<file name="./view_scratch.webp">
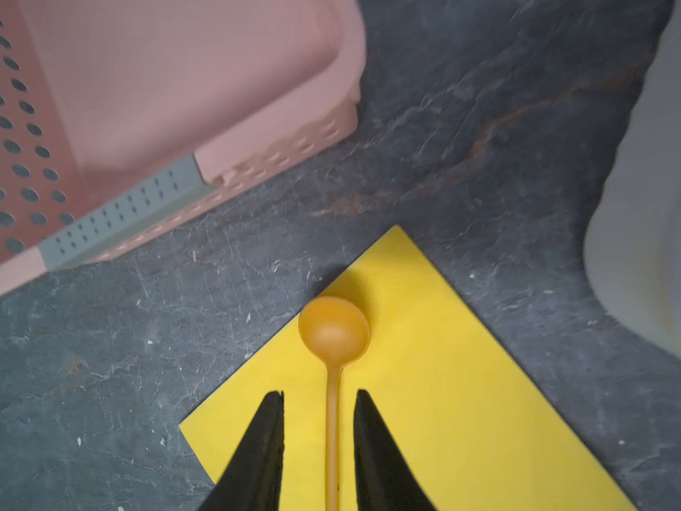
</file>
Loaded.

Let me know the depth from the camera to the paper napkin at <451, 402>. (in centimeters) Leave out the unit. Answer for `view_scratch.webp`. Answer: 17.3
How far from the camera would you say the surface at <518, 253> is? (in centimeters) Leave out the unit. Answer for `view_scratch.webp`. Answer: 16.2
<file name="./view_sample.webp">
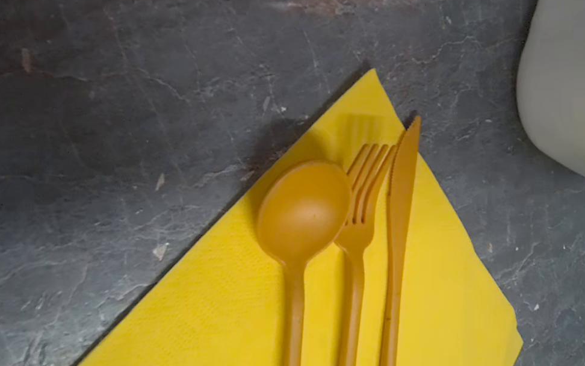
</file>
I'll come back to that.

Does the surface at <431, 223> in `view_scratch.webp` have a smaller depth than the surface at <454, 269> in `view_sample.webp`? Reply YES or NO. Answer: YES
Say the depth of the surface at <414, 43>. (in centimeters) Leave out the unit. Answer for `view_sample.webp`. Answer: 18.7
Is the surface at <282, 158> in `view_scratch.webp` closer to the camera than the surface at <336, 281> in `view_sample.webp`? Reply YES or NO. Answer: YES
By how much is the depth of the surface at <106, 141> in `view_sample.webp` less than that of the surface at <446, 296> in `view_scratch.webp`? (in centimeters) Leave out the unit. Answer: 3.0
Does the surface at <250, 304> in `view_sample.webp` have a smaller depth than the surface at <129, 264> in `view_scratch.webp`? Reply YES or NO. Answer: YES
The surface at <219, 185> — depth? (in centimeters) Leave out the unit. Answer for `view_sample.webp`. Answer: 15.7
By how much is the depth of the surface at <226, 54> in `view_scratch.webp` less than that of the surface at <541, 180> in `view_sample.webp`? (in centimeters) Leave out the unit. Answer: 7.3
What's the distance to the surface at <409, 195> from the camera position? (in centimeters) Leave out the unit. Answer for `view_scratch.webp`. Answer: 16.7
